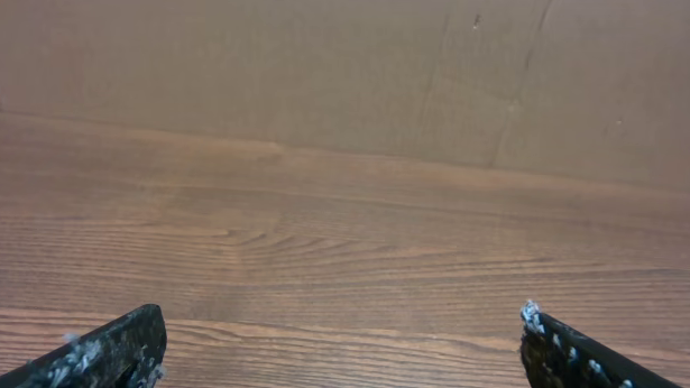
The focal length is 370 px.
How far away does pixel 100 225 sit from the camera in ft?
1.230

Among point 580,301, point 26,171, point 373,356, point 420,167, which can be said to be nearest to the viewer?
point 373,356

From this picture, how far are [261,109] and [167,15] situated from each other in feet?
0.601

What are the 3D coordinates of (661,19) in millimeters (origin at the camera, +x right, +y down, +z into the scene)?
(479, -264, 543)

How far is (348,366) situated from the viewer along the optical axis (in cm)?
27.3

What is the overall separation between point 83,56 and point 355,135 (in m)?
0.429

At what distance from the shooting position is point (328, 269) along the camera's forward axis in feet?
1.184

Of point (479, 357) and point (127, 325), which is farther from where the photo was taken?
point (479, 357)

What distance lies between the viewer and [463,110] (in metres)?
0.603

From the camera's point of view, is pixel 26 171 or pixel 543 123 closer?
pixel 26 171

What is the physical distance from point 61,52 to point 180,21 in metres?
0.189

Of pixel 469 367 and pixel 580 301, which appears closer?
pixel 469 367

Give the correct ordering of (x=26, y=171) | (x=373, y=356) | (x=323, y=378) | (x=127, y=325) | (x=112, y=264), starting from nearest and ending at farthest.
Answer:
(x=127, y=325)
(x=323, y=378)
(x=373, y=356)
(x=112, y=264)
(x=26, y=171)

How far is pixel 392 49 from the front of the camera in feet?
1.821

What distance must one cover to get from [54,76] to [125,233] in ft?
1.212

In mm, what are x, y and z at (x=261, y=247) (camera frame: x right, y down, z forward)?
(-86, 55, 379)

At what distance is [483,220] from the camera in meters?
0.483

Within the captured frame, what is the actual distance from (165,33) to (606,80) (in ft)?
2.274

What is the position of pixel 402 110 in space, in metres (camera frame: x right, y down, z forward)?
(0.094, -0.137, 0.600)

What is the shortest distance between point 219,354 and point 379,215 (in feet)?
0.832

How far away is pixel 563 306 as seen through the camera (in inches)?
14.07

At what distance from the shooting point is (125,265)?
1.087 ft

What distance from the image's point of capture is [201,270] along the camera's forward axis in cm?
33.8
